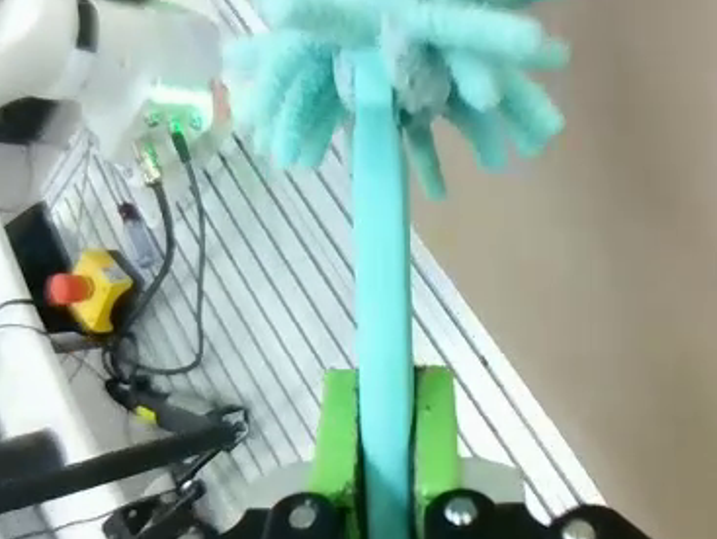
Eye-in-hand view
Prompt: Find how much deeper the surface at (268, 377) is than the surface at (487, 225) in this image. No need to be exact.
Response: 0.29 m

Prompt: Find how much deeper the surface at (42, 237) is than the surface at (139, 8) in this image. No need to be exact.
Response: 0.33 m

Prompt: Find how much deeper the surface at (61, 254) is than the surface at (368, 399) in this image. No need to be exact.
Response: 0.83 m

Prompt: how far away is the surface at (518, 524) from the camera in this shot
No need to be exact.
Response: 0.10 m

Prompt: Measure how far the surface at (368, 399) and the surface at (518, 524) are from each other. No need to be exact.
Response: 0.03 m

